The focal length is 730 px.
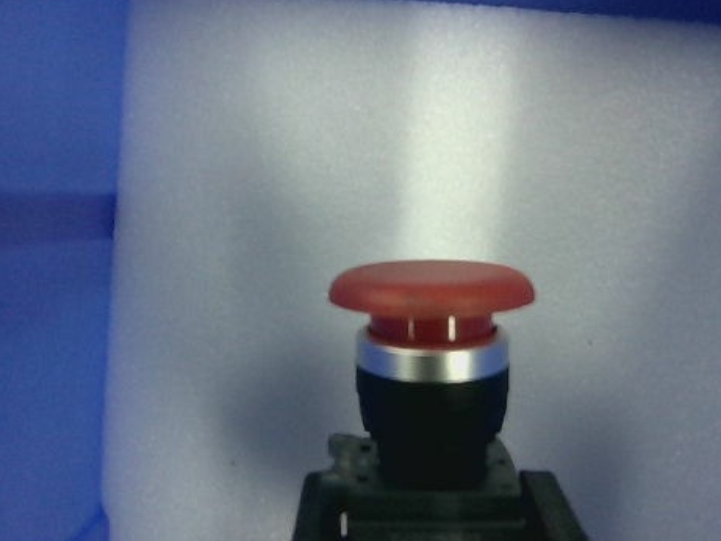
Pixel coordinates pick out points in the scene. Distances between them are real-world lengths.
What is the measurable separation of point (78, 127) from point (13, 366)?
52 mm

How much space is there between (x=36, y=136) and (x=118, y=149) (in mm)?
36

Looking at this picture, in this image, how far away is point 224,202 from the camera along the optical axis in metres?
0.182

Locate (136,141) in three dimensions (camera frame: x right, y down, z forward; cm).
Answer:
(-5.6, -3.2, 18.2)

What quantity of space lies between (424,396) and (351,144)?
0.071 m

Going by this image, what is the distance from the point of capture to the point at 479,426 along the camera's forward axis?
5.46 inches

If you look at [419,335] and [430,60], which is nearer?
[419,335]

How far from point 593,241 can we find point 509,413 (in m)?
0.047

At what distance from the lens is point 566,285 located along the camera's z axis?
6.97 inches

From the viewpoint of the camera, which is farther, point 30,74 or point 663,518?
point 663,518

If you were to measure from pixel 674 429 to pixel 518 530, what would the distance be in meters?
0.069

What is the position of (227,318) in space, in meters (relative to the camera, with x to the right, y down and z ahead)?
(-0.033, 0.012, 0.184)

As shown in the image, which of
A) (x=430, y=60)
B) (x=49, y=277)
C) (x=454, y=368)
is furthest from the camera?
(x=430, y=60)

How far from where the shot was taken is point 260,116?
0.592ft

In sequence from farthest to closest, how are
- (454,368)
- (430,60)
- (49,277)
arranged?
(430,60) → (49,277) → (454,368)

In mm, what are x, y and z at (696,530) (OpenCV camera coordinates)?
(83, 64, 178)

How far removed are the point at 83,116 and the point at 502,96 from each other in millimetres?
97

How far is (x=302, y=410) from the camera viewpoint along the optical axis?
18.5 centimetres

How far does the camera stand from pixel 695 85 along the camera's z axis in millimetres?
171

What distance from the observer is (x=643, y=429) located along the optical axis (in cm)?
17.7

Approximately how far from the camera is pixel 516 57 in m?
0.175

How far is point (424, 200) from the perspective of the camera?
179 millimetres

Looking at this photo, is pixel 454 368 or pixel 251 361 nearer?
pixel 454 368
